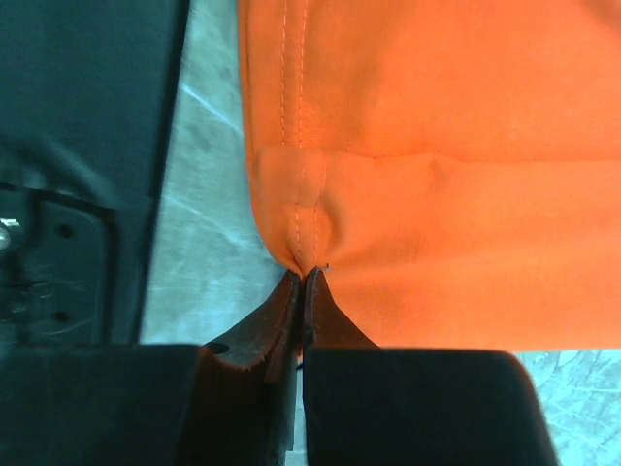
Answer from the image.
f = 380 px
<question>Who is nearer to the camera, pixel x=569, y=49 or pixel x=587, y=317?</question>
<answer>Pixel x=569, y=49</answer>
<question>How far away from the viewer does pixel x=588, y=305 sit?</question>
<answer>16.0 cm</answer>
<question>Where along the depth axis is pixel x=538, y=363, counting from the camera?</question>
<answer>17.5 cm</answer>
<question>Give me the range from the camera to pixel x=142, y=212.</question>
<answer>14.6 cm</answer>
